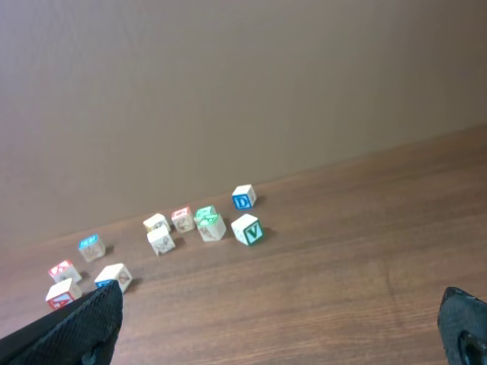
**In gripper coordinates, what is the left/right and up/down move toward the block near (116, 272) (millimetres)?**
left by 223 millimetres, down by 222 millimetres

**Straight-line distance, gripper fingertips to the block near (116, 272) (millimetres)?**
419 millimetres

